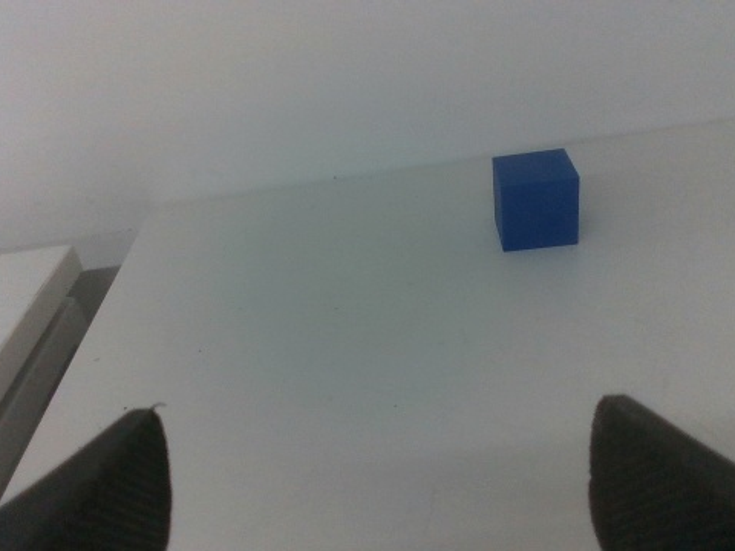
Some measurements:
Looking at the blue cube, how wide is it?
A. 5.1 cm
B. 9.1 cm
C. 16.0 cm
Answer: A
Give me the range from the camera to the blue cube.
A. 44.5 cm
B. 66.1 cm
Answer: A
